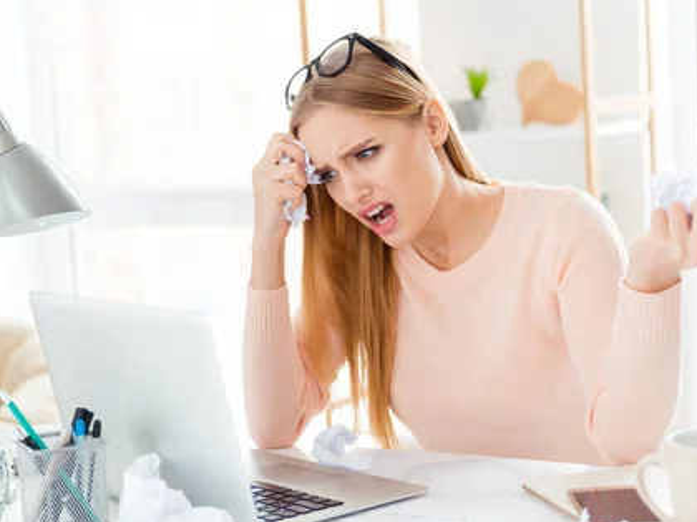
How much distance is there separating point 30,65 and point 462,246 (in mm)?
2084

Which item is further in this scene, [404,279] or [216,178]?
[216,178]

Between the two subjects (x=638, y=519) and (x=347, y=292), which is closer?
(x=638, y=519)

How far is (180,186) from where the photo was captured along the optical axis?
3699 millimetres

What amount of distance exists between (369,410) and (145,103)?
1.95 meters

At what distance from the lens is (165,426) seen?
1417mm

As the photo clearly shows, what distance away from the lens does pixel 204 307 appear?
3.80 metres

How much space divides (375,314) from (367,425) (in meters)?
0.23

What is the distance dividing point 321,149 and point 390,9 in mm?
1586

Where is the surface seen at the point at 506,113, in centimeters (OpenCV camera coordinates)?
(37, -34, 322)

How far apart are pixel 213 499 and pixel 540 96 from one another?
186 centimetres

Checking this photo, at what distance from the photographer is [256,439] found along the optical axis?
1.90 metres

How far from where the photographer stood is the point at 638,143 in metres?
3.11

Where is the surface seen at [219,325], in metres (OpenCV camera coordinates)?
(-0.35, 0.18, 3.79)

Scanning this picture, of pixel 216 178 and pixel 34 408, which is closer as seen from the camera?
pixel 34 408

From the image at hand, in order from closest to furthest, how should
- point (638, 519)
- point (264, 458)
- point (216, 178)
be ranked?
point (638, 519) → point (264, 458) → point (216, 178)

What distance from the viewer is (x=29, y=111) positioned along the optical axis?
3.72m

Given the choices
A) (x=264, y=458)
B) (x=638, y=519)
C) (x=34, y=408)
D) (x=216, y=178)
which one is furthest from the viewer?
(x=216, y=178)

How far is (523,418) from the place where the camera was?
1.94 meters

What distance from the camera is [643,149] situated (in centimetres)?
310

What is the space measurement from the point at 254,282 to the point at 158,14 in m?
1.93

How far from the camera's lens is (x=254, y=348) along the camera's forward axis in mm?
1912

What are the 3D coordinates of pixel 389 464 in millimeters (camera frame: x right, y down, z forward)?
(48, 243, 1654)
